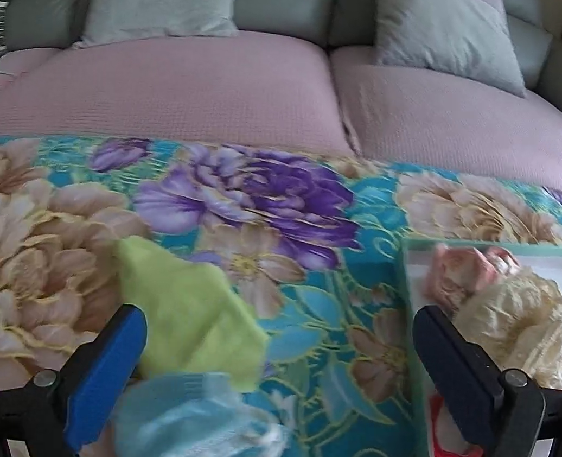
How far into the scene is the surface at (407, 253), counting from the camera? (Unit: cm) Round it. 23 centimetres.
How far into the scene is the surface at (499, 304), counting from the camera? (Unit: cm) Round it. 16 centimetres.
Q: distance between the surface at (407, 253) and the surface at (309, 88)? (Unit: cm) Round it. 37 centimetres.
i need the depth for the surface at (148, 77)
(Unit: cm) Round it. 47 centimetres.
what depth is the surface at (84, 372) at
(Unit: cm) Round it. 7 centimetres.
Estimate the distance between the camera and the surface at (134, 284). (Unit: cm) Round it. 21 centimetres.
